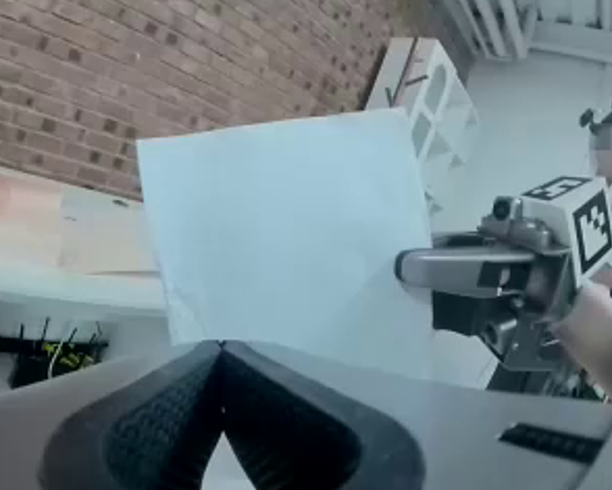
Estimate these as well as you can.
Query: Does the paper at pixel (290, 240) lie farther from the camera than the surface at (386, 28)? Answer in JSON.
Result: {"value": false}
